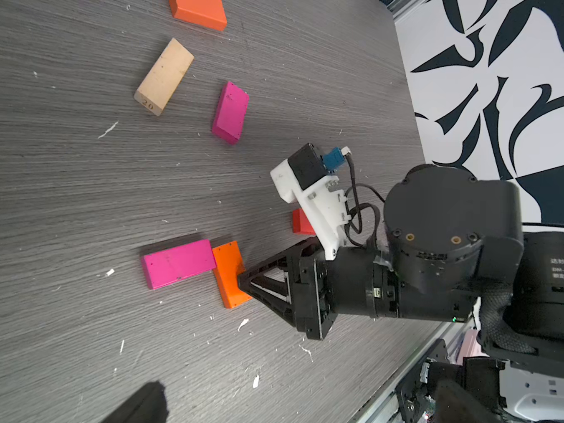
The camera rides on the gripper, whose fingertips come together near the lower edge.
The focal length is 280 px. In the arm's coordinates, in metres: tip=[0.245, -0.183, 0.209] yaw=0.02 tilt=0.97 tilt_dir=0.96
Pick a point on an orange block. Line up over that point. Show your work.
Orange block: at (228, 268)
Spot straight below the gripper: (144, 353)
Offset right in the picture: about 0.065 m
Offset up in the picture: about 0.073 m
Picture right, in the arm's axes = (cos(yaw), sin(yaw)) = (cos(0.02), sin(0.02)) = (1.000, 0.020)
Picture up, in the arm's axes = (-sin(yaw), cos(yaw)) = (-0.020, 1.000)
Move = offset right * picture right + offset up * picture up = 0.065 * (1.000, 0.020) + 0.073 * (-0.020, 1.000) = (0.064, 0.074) m
New position = tip + move = (0.245, -0.183) + (0.064, 0.074) = (0.309, -0.109) m
Length of the move = sqrt(0.064^2 + 0.074^2) = 0.098 m
Lined up before moving (within 0.02 m)? 0.098 >= 0.02, so no
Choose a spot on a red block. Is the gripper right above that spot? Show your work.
Red block: at (298, 226)
Spot straight below the gripper: (144, 353)
Offset right in the picture: about 0.164 m
Offset up in the picture: about 0.135 m
Picture right, in the arm's axes = (cos(yaw), sin(yaw)) = (cos(0.02), sin(0.02)) = (1.000, 0.020)
Picture up, in the arm's axes = (-sin(yaw), cos(yaw)) = (-0.020, 1.000)
Move = offset right * picture right + offset up * picture up = 0.164 * (1.000, 0.020) + 0.135 * (-0.020, 1.000) = (0.161, 0.138) m
New position = tip + move = (0.245, -0.183) + (0.161, 0.138) = (0.406, -0.045) m
Length of the move = sqrt(0.161^2 + 0.138^2) = 0.212 m
Lined up (within 0.02 m)? 0.212 >= 0.02, so no
